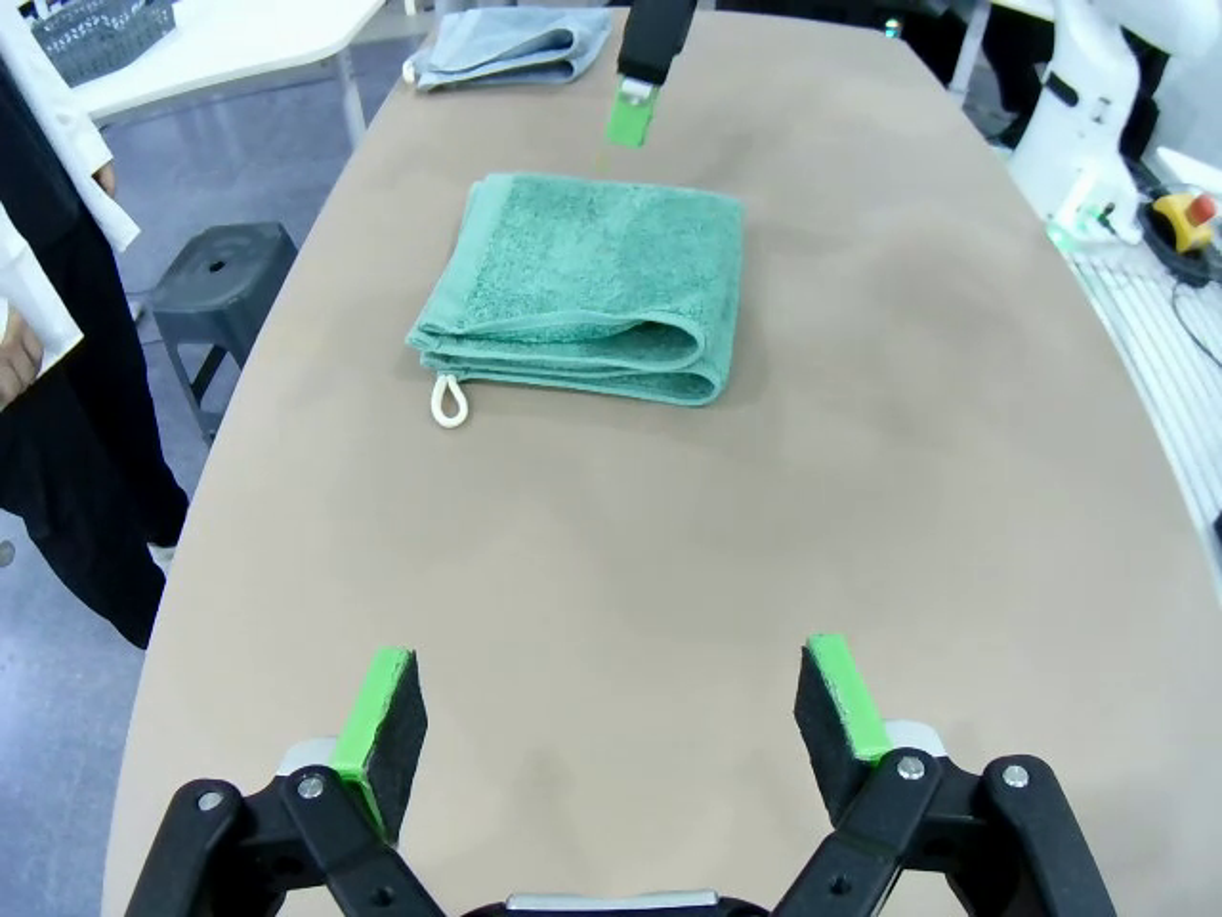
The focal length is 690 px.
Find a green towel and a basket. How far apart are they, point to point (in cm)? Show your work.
Green towel: at (581, 287), depth ≈ 38.6 cm
Basket: at (105, 29), depth ≈ 74.2 cm
Difference across the image ≈ 102.1 cm
Depth difference = 74.2 - 38.6 = 35.6 cm
Straight-line distance = √(difference across the image² + depth difference²) = √(102.1² + 35.6²) = 108.1 cm
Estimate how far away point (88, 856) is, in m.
0.914
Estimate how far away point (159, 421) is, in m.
1.496
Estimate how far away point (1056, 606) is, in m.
0.298
